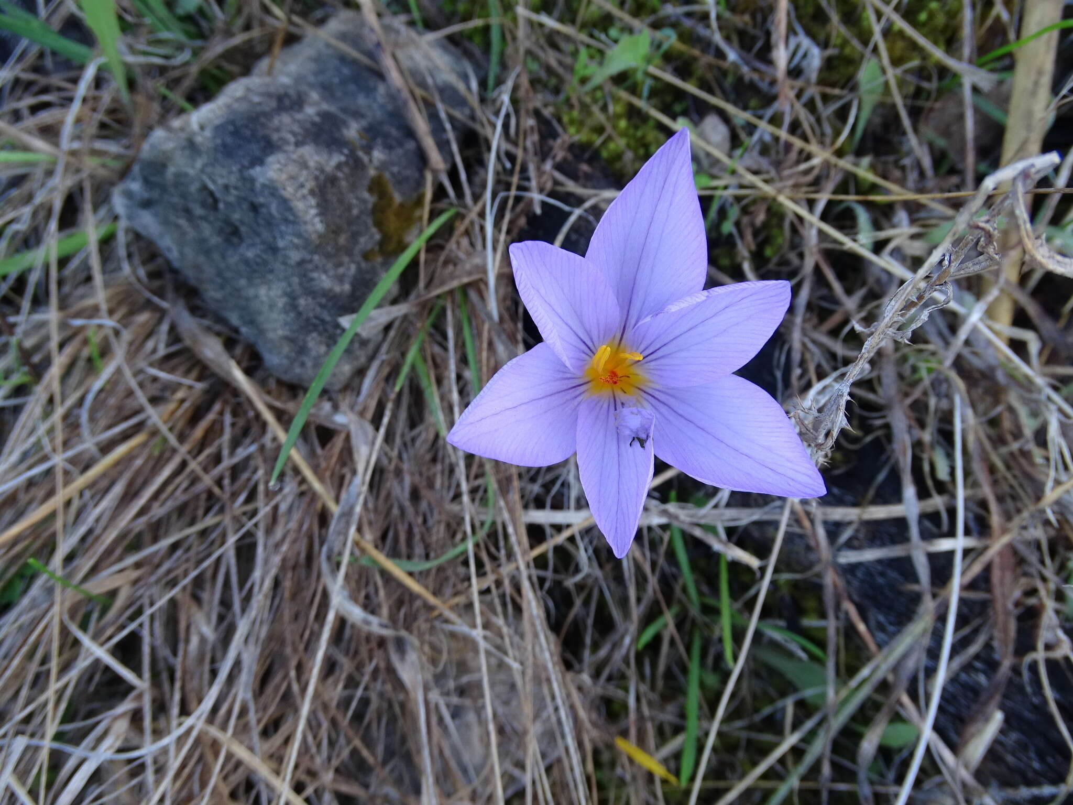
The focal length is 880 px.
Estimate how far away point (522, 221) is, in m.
0.18
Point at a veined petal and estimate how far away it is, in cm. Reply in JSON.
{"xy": [654, 236], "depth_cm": 13.4}
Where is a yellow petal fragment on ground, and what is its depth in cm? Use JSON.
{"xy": [645, 760], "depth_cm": 18.4}
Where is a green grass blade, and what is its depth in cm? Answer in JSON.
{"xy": [348, 335], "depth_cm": 16.0}
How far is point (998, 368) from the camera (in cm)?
17.5
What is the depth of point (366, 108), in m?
0.18
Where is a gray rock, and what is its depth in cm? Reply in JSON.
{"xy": [294, 193], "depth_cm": 16.5}
